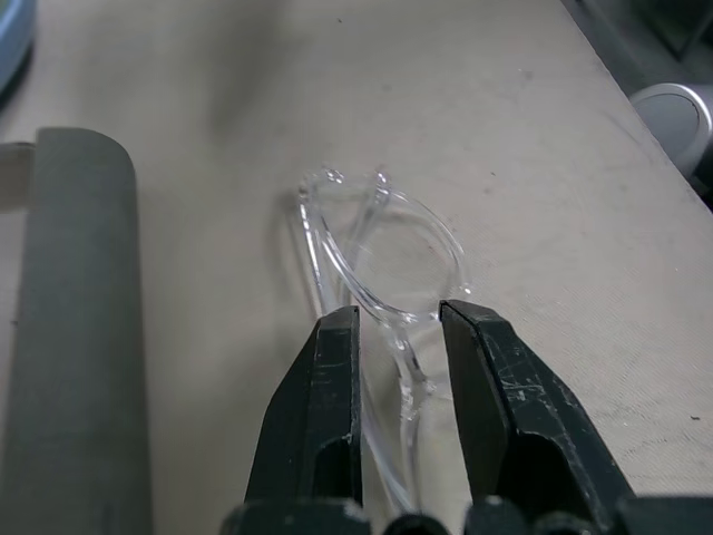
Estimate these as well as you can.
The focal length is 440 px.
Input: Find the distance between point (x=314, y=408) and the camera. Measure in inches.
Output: 2.6 in
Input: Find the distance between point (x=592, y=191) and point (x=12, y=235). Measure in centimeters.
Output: 18.4 cm
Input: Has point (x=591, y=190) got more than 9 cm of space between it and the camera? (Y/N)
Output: Y
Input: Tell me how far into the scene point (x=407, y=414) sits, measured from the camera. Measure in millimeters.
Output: 114 mm
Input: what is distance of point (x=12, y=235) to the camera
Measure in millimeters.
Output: 134 mm
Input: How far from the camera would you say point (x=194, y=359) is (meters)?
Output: 0.119 m
